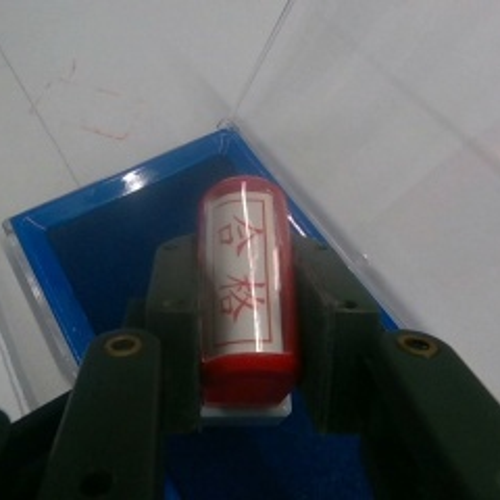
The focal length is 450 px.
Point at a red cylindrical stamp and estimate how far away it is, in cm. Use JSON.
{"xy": [248, 330], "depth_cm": 7.9}
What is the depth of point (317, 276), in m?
0.08
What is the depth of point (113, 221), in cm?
14.4
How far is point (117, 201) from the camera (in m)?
0.15
